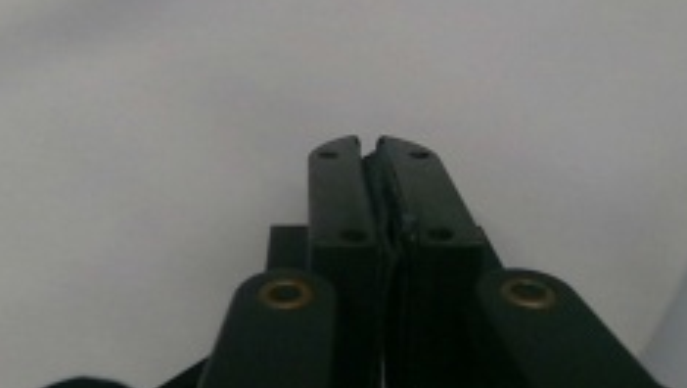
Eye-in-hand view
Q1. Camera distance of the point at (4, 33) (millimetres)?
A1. 123 mm

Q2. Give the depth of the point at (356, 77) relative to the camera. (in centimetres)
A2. 13.0 cm

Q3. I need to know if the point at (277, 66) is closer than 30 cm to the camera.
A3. Yes

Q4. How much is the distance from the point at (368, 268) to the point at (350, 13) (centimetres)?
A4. 7.7 cm

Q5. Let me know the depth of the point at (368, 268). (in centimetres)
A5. 7.6 cm

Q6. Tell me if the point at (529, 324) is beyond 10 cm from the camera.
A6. No

